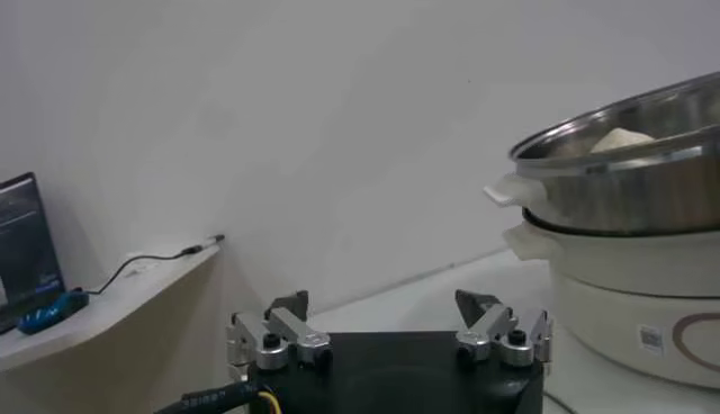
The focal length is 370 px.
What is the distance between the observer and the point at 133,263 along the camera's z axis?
0.735 metres

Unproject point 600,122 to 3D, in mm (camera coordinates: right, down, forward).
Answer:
(308, -115, 477)

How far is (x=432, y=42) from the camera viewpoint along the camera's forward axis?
0.649 metres

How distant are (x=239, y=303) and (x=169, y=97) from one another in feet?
1.387

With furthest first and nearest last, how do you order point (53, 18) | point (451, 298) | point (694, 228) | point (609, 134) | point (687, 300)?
point (53, 18) > point (451, 298) > point (609, 134) > point (687, 300) > point (694, 228)

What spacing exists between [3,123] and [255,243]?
53.3cm

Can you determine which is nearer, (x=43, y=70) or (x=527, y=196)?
(x=527, y=196)

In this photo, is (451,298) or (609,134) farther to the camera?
(451,298)

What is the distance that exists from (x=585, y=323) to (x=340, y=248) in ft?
1.492

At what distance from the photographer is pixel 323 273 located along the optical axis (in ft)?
2.436

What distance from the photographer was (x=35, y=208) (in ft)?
2.278

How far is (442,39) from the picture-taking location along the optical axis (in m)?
0.647

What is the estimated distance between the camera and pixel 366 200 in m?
0.709

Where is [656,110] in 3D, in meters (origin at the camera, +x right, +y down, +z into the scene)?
(0.367, -0.125, 0.458)

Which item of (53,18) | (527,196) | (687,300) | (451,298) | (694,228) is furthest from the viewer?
(53,18)

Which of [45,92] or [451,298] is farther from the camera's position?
[45,92]

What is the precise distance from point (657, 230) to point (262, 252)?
0.631 m

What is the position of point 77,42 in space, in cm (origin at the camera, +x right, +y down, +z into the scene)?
(-52.8, -30.9, 67.4)

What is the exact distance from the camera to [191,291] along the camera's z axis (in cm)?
75.9

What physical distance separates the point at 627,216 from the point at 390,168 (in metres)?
0.447

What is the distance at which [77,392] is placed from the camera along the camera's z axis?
2.674ft

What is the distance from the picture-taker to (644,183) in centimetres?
26.6

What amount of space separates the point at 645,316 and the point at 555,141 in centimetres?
24.9
